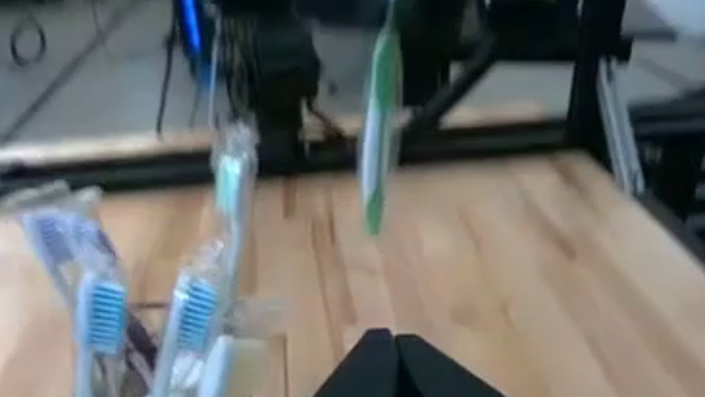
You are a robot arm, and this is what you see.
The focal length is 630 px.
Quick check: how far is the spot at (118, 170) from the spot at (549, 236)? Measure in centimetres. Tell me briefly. The distance is about 46.6 centimetres.
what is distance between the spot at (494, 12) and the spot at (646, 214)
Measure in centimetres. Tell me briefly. Roughly 37.9 centimetres.
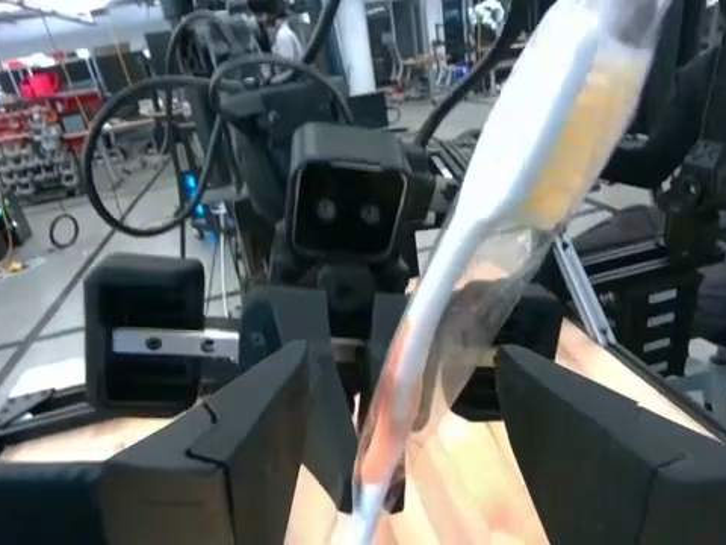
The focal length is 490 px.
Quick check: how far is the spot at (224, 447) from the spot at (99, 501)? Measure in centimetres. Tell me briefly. The distance is about 2.7 centimetres.
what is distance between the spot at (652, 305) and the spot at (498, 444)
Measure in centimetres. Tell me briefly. Roughly 32.9 centimetres.
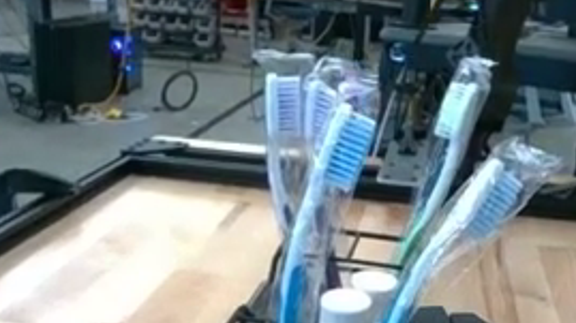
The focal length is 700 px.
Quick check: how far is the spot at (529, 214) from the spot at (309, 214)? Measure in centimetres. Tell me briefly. The distance is about 47.9 centimetres.
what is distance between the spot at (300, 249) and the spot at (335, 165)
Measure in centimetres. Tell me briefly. Roughly 3.4 centimetres.
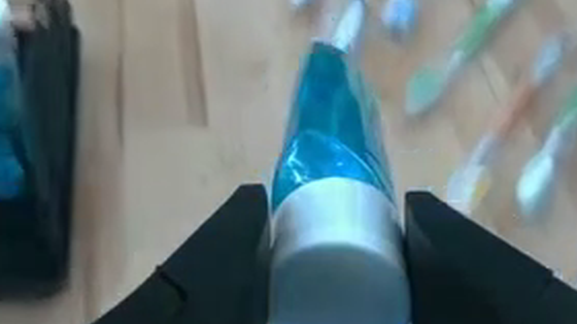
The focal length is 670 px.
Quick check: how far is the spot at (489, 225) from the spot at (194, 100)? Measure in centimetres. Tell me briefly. The distance is about 16.7 centimetres.
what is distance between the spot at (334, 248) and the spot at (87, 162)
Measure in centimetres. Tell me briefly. Roughly 26.1 centimetres.
